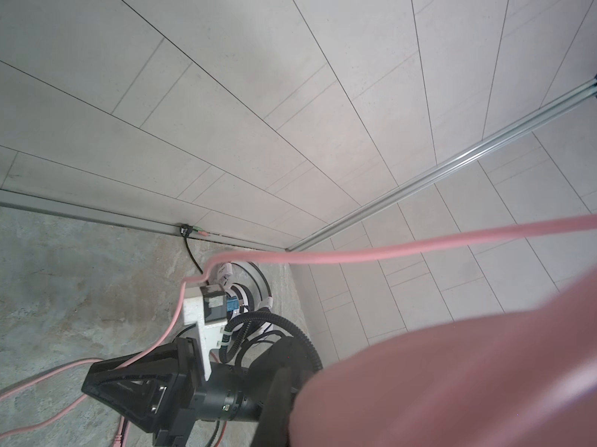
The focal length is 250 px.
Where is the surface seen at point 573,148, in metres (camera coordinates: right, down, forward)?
(0.692, -0.175, 0.667)

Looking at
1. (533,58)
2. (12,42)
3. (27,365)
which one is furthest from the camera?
(533,58)

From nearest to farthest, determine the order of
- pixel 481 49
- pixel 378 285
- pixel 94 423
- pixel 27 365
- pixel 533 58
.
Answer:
pixel 27 365 → pixel 94 423 → pixel 481 49 → pixel 533 58 → pixel 378 285

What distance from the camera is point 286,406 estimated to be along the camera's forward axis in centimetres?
7.3

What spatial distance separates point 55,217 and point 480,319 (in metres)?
0.556

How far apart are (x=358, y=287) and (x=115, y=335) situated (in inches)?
27.82

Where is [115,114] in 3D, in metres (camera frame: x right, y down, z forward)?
(-0.252, -0.139, 0.344)

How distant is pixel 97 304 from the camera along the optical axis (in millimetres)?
389

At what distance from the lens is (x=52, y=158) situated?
0.364 metres

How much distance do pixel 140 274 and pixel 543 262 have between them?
94.4cm

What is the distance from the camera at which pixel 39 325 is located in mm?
323

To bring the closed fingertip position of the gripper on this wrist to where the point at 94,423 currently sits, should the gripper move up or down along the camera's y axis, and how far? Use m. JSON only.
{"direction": "down", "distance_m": 0.203}

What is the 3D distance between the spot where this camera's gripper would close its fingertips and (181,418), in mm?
223

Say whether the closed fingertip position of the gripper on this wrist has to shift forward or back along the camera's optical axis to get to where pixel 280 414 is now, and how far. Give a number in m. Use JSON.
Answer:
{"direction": "back", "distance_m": 0.021}

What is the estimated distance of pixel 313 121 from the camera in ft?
1.575

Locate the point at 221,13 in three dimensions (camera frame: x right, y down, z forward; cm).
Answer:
(-8.7, -22.0, 29.2)

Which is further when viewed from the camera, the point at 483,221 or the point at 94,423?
the point at 483,221

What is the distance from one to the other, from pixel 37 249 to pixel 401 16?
1.999 feet

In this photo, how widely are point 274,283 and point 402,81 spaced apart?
61.3 centimetres

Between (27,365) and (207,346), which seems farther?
(27,365)

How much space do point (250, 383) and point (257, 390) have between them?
0.015m

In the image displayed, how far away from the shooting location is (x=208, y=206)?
0.604m

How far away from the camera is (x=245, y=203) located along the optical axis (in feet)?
2.105

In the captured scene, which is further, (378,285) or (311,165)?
(378,285)

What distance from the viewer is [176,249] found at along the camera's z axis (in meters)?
0.563

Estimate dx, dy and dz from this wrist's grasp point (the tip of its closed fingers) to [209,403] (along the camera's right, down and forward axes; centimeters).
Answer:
(-9.4, 13.0, 17.3)

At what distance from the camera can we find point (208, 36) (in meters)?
0.306
